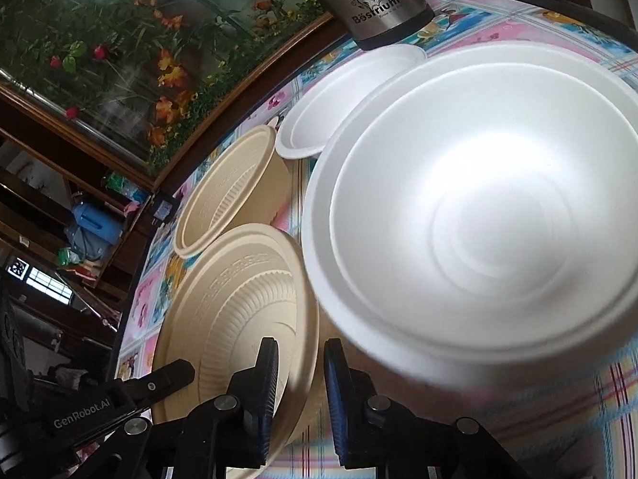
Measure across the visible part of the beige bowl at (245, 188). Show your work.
Physical span ~ 10.0 cm
Edges: (198, 253), (274, 147)
Apparent span = sqrt((274 - 198)**2 + (253 - 147)**2) = 130 px
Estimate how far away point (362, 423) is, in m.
0.07
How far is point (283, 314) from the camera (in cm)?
17.1
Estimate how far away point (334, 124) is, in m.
0.23
